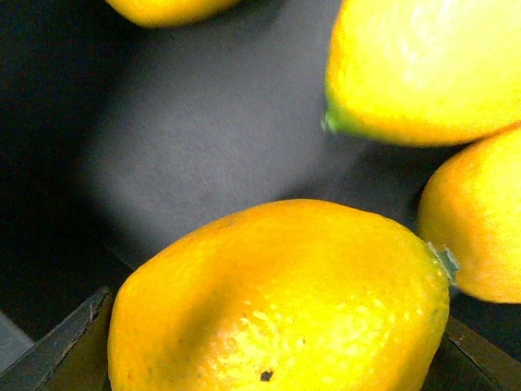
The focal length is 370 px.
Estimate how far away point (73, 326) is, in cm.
7.9
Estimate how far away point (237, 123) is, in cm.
17.5
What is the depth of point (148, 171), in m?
0.193
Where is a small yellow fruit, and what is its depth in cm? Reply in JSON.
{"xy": [292, 318], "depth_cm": 6.7}
